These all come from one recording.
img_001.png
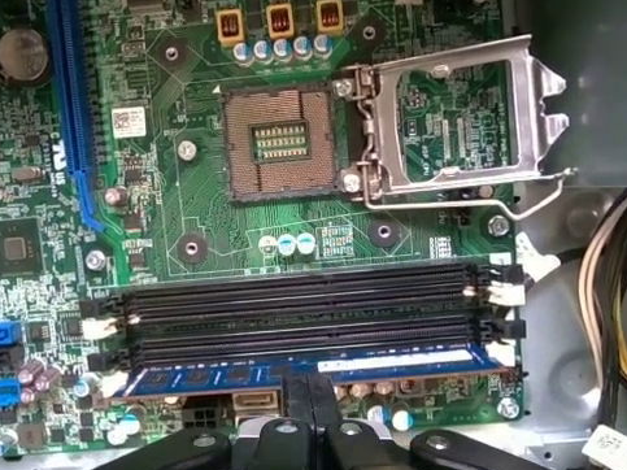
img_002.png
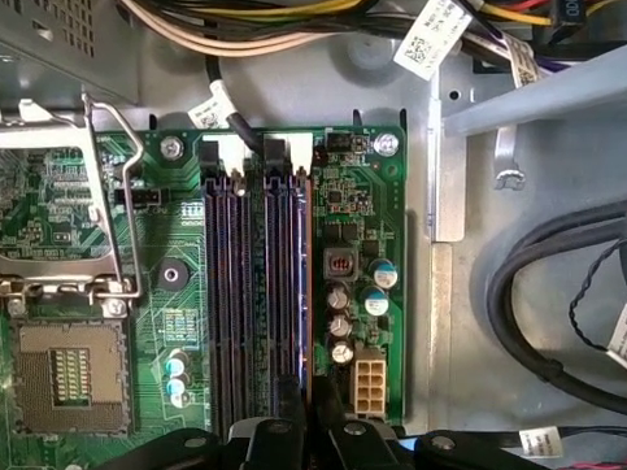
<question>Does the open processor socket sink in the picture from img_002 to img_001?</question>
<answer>No</answer>
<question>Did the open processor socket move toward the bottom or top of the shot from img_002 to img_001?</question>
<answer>Top</answer>
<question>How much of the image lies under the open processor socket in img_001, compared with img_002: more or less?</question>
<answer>More</answer>
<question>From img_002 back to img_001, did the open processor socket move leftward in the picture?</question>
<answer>No</answer>
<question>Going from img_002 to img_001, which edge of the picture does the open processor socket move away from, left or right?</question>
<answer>Left</answer>
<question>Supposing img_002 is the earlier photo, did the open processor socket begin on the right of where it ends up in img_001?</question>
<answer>No</answer>
